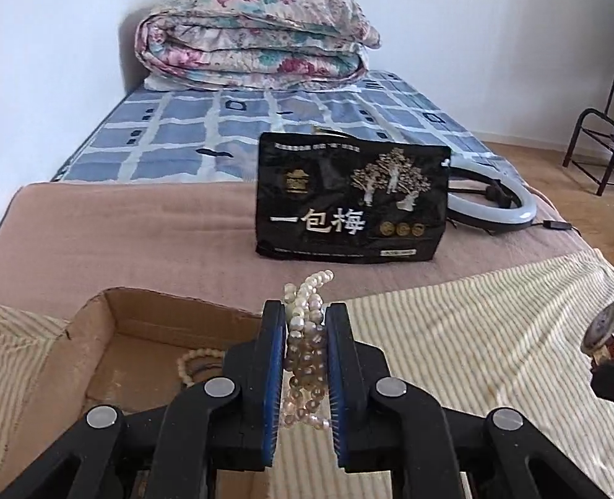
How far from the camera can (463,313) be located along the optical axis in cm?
41.5

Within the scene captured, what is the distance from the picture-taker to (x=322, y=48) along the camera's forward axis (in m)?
1.031

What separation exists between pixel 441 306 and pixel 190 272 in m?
0.294

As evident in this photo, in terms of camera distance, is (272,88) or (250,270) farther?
(272,88)

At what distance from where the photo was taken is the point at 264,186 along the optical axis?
0.426 metres

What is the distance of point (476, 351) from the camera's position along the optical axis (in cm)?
37.0

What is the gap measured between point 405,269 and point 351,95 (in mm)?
823

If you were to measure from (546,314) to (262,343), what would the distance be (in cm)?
45.2

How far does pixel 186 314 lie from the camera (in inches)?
12.56

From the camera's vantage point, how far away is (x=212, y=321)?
0.319m

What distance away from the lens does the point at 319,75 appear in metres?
1.093

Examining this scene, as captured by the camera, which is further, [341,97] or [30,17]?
[341,97]

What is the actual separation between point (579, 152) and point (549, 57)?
663 mm

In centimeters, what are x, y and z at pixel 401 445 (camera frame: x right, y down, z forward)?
(1.8, 3.9, 6.6)

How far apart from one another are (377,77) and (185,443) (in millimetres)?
1572

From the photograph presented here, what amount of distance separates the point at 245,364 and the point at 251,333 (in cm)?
23.5

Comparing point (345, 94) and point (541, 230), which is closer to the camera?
point (541, 230)

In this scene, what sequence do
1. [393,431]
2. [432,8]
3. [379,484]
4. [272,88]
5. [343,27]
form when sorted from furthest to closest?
[432,8] → [272,88] → [343,27] → [379,484] → [393,431]

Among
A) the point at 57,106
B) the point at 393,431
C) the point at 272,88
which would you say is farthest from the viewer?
the point at 272,88

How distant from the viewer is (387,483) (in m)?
0.259

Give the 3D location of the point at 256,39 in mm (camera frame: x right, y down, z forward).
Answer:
(-147, -609, 988)

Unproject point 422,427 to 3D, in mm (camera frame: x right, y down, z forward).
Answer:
(23, 36, 68)

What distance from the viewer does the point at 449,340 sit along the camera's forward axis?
383 millimetres
